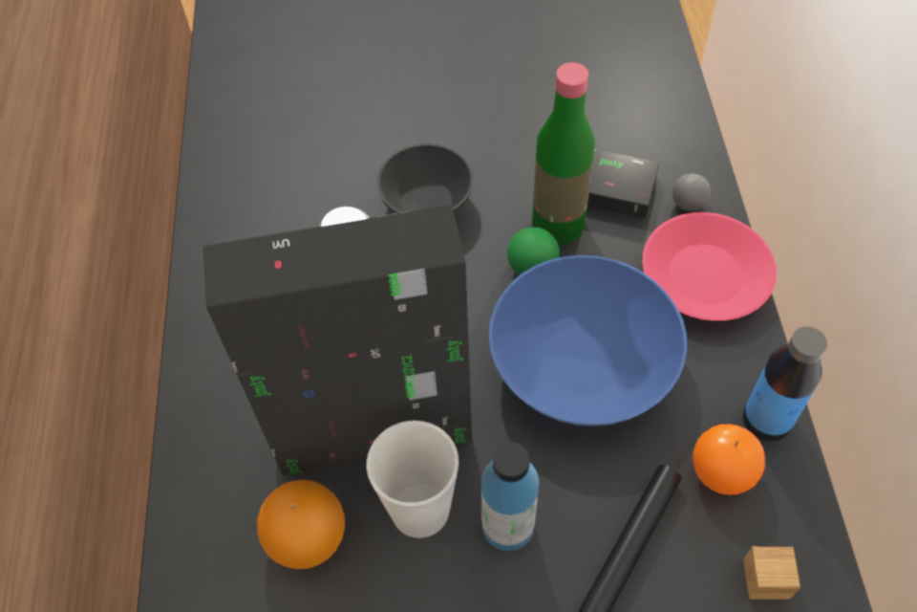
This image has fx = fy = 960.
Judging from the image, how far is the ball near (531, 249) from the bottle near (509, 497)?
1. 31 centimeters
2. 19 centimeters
1
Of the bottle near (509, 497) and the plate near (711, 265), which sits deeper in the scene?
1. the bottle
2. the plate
2
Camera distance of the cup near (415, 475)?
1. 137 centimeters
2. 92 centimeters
2
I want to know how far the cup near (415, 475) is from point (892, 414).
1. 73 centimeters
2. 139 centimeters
1
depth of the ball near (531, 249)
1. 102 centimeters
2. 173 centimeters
1
